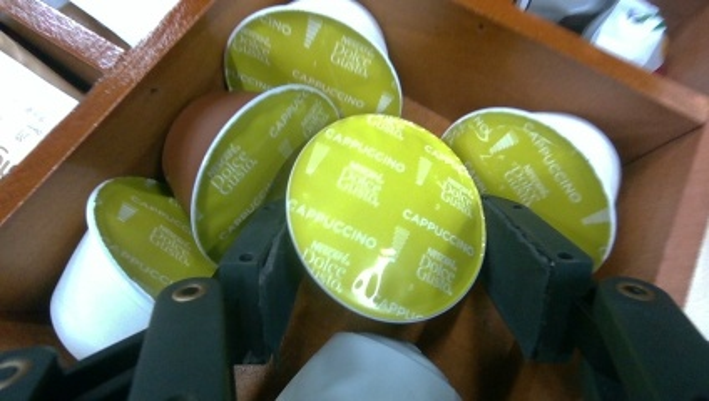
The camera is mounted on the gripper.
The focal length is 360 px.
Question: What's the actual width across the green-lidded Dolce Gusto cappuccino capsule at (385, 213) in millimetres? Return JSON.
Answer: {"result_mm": 48}

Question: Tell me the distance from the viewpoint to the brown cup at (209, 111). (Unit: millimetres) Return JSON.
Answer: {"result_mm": 88}

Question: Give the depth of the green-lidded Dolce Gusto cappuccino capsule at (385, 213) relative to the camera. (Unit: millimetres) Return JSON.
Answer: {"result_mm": 78}

